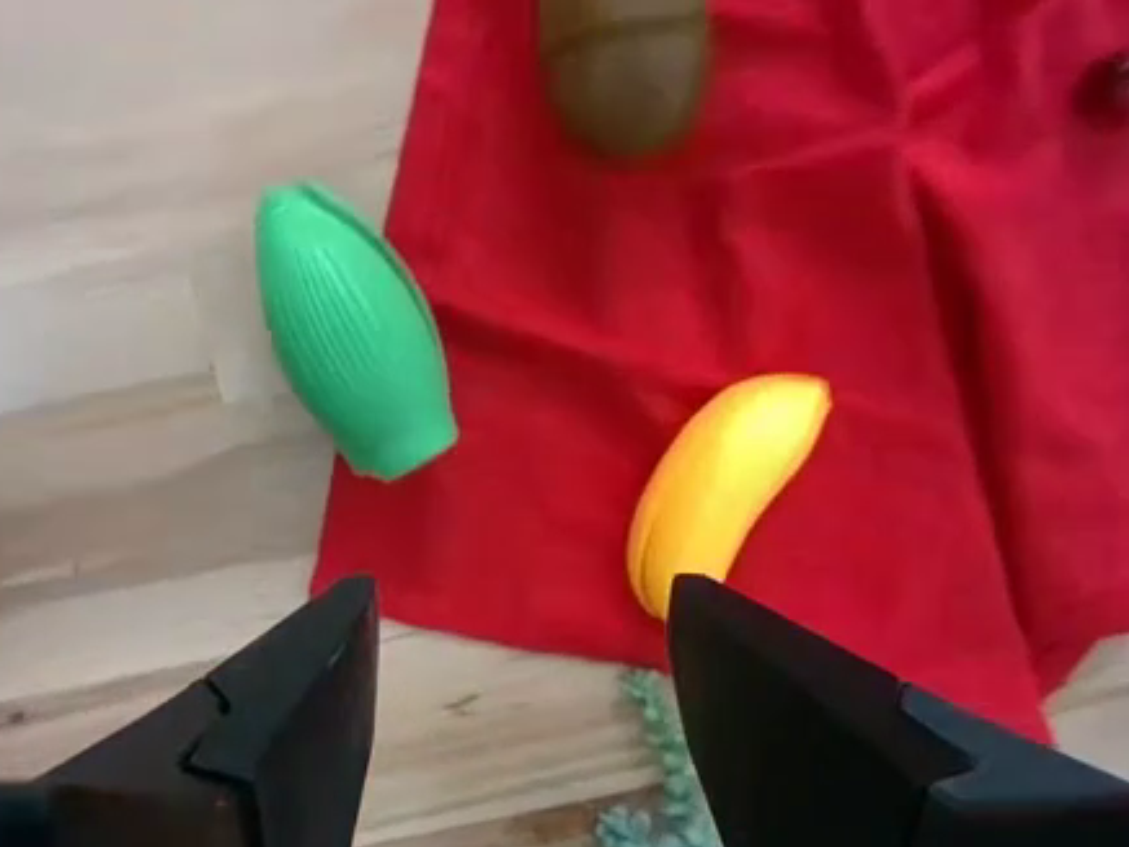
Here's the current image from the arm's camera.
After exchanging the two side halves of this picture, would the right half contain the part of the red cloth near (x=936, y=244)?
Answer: no
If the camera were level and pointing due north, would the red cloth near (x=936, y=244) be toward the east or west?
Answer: east
